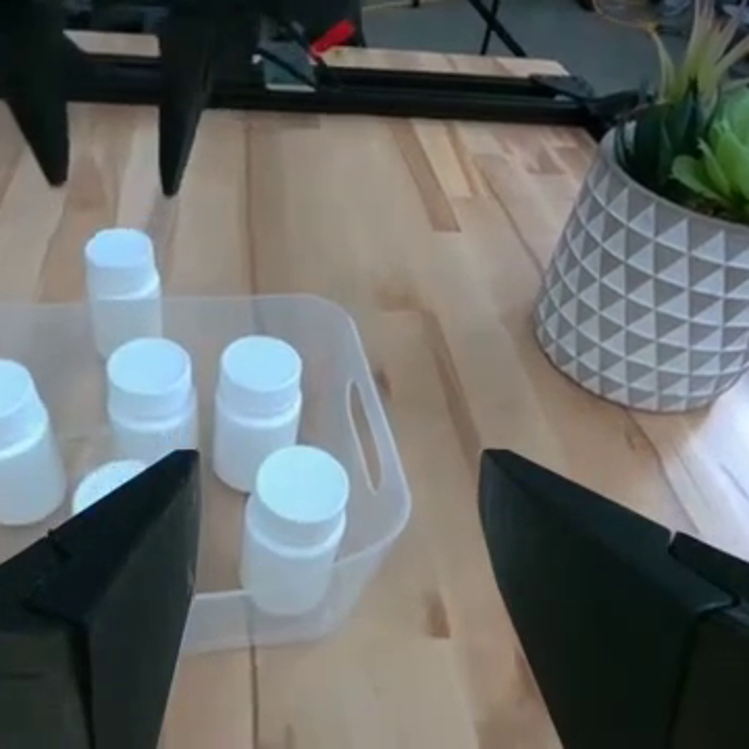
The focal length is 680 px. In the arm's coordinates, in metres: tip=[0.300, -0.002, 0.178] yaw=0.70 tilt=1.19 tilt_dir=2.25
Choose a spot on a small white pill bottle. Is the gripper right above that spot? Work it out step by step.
Small white pill bottle: pixel (302, 485)
Going straight down, the gripper lands: below the picture
Error right in the picture ≈ -0.002 m
Error up in the picture ≈ 0.091 m
Picture right, in the arm's axes = (cos(yaw), sin(yaw)) = (cos(0.70), sin(0.70)) = (0.765, 0.644)
Picture up, in the arm's axes = (-sin(yaw), cos(yaw)) = (-0.644, 0.765)
Move = error right × picture right + error up × picture up = -0.002 × (0.765, 0.644) + 0.091 × (-0.644, 0.765) = (-0.060, 0.068) m
Goal = tip + move = (0.300, -0.002) + (-0.060, 0.068) = (0.240, 0.066) m
Length of the move = √((-0.060)² + 0.068²) = 0.091 m
Lined up (within 0.02 m)? 0.091 ≥ 0.02, so no
